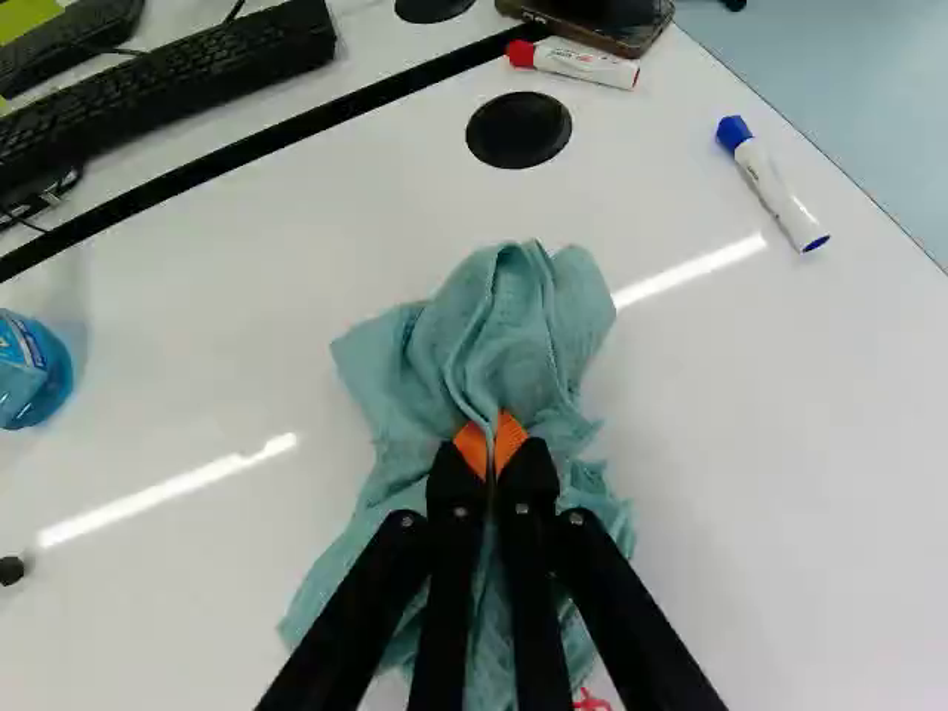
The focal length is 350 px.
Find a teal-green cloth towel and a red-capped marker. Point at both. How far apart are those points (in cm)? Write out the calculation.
Teal-green cloth towel: pixel (508, 336), depth: about 14.3 cm
Red-capped marker: pixel (587, 65), depth: about 29.8 cm
Gap in the image plane: about 25.8 cm
Depth gap = 29.8 - 14.3 = 15.5 cm
Total distance = sqrt(gap in the image plane^2 + depth gap^2) = sqrt(25.8^2 + 15.5^2) = 30.1 cm
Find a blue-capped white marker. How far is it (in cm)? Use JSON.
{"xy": [805, 230], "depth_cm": 22.8}
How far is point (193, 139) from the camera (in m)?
0.339
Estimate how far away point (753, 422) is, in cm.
20.5
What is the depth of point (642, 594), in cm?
9.8
